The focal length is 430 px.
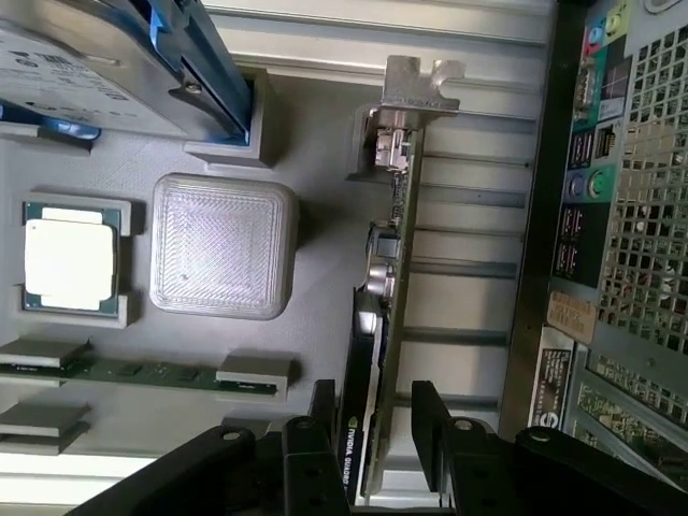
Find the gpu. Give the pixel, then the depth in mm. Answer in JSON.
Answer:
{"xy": [378, 324], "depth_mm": 157}

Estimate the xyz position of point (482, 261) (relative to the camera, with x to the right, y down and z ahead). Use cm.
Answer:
(7.6, 0.0, 23.5)

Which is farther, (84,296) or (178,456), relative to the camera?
(84,296)

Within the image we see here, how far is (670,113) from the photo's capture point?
14.9 cm

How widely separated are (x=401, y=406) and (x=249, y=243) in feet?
0.61

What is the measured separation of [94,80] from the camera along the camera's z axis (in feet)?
0.42

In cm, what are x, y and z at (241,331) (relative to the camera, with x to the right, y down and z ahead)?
(-5.5, 3.7, 22.8)

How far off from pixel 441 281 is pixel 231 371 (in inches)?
4.73

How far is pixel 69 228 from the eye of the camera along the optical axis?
203 mm

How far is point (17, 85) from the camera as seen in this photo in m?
0.14

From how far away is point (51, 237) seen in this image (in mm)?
203

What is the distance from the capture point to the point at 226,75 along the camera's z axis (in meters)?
0.14

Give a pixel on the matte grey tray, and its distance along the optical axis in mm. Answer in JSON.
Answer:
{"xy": [323, 270], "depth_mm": 226}

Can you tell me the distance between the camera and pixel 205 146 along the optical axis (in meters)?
0.19

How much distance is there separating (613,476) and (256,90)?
0.17 metres

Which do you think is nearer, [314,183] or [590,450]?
[590,450]

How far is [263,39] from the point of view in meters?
0.22

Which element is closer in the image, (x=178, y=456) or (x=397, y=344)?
(x=178, y=456)

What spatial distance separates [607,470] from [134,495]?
0.327ft
